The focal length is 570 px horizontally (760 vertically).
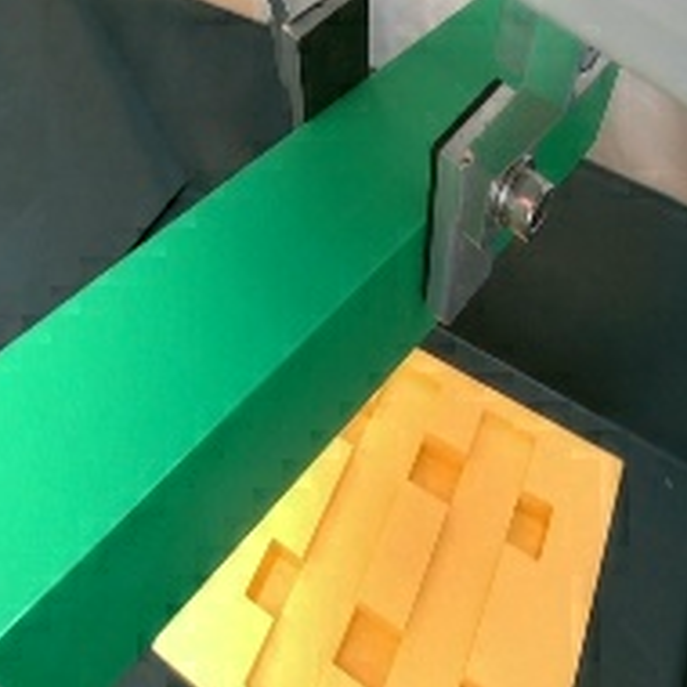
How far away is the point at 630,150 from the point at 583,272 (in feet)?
0.295

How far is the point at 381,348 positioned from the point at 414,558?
9.74 inches

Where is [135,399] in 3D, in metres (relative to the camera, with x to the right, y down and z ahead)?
(-0.038, 0.008, 0.104)

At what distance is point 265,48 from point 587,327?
0.309 metres

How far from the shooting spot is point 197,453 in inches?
3.98

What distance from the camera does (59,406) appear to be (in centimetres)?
10.3

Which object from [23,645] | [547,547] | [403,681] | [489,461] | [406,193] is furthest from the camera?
[489,461]

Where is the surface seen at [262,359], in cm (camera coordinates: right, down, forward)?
(-1.6, 0.2, 11.0)

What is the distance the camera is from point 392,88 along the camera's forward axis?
156mm

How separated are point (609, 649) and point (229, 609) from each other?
0.258m

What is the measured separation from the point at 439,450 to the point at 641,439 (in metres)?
0.179

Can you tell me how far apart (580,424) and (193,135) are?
413mm

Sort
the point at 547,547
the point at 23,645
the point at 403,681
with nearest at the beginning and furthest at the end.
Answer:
the point at 23,645 < the point at 403,681 < the point at 547,547

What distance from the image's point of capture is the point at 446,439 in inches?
15.76

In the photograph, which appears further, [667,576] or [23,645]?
[667,576]

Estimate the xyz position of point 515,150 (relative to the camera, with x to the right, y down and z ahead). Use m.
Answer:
(0.036, -0.031, 0.118)

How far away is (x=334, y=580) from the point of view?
0.367 metres

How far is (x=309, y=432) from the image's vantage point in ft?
0.425

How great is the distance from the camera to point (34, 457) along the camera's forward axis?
0.321 feet

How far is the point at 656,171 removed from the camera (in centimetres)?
41.9

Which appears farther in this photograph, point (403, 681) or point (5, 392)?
point (403, 681)

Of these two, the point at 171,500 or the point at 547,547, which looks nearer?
the point at 171,500

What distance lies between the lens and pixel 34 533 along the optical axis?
0.299 ft
